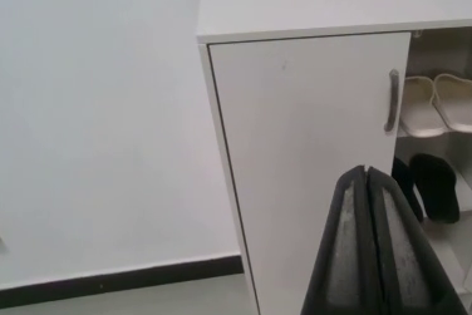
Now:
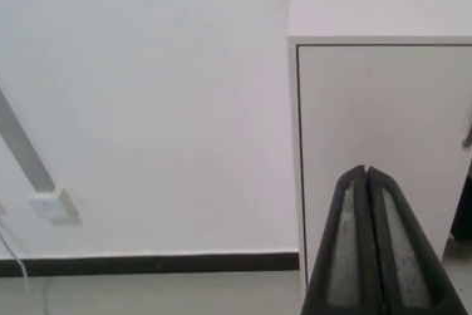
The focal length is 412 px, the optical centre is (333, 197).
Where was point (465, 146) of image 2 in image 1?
[386, 130]
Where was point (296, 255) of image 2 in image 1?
[239, 258]
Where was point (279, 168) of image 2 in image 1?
[215, 171]
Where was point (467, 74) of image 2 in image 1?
[379, 62]
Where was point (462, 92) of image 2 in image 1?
[375, 79]
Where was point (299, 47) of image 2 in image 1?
[209, 45]
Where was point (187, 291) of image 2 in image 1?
[134, 308]
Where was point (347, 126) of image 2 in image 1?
[269, 121]
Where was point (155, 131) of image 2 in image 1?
[77, 145]
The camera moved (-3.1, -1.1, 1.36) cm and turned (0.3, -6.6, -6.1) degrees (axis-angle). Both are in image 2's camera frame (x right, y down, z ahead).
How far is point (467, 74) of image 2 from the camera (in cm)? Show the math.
Match in image 1: (379, 62)
Lens distortion: small
With the camera's turn undone = (379, 62) rotated by (-0.3, 6.6, 6.1) degrees = (442, 70)
Shift in x = 442 - 467 = -25 px
Pixels from centre = 442 - 333 = 109 px
Depth = (focal length * move right - pixels from centre * move ahead) / shift = (412 * (-3.1) - 109 * 1.36) / (-25) = (-1277.2 - 148.24) / (-25) = -1425.44 / (-25) = 57.0 cm
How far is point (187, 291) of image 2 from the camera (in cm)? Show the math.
Match in image 1: (134, 308)
Lens distortion: small
With the camera's turn undone = (134, 308) rotated by (-0.3, 6.6, 6.1) degrees = (179, 287)
Shift in x = 179 - 187 = -8 px, too small to triangulate
Estimated depth: about 124.0 cm
